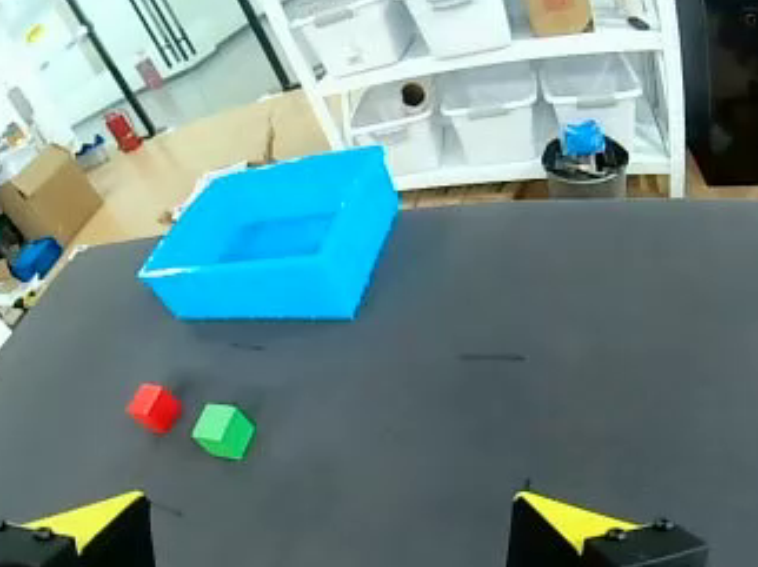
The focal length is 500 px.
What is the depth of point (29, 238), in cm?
305.2
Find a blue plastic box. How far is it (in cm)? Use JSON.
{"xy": [276, 243], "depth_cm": 54.1}
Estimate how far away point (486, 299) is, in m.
0.375
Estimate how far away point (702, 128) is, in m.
1.228
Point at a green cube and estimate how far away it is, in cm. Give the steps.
Pixel: (224, 431)
Edges: (198, 419), (250, 441)
Apparent size = √((250 - 198)² + (441 - 419)²) = 56 px
True size ≈ 4.2 cm
Depth = focal length · true size / apparent size = 500 · 4.2 / 56 = 37.5 cm
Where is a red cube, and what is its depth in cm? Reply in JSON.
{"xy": [156, 408], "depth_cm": 40.1}
